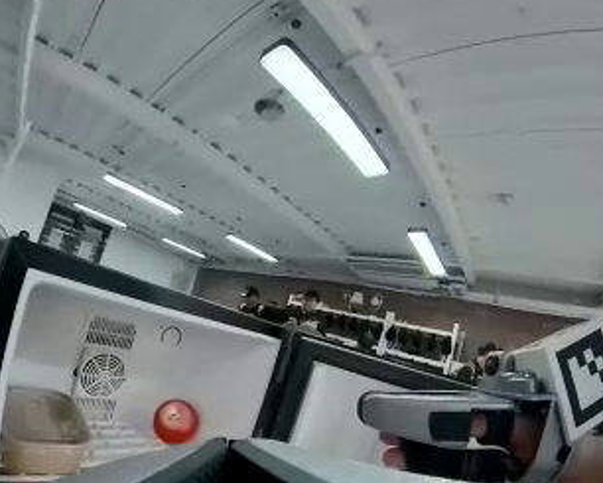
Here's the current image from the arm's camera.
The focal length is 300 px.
Q1. whats closer to the camera point (x=408, y=192) or point (x=387, y=300)
[a] point (x=387, y=300)
[b] point (x=408, y=192)
A1. b

Q2. Compare the depth of point (x=144, y=103) and point (x=367, y=38); which is closer to the camera?
[a] point (x=367, y=38)
[b] point (x=144, y=103)
A2. a

Q3. how far away is point (x=34, y=300) from the camera in this shot
[a] 3.20 m
[b] 0.31 m
[c] 1.47 m
[d] 0.67 m
A3. b

Q4. I'd like the distance from the camera to point (x=485, y=290).
[a] 9.56 m
[b] 6.37 m
[c] 4.25 m
[d] 2.83 m
A4. c

Q5. What's the z-distance of point (x=243, y=249) from the camera?
[a] 21.05 m
[b] 7.88 m
[c] 12.88 m
[d] 4.82 m
A5. d

Q6. Q: distance between point (x=485, y=290) and point (x=408, y=192)?
[a] 2.35 m
[b] 4.26 m
[c] 1.30 m
[d] 0.72 m
A6. a

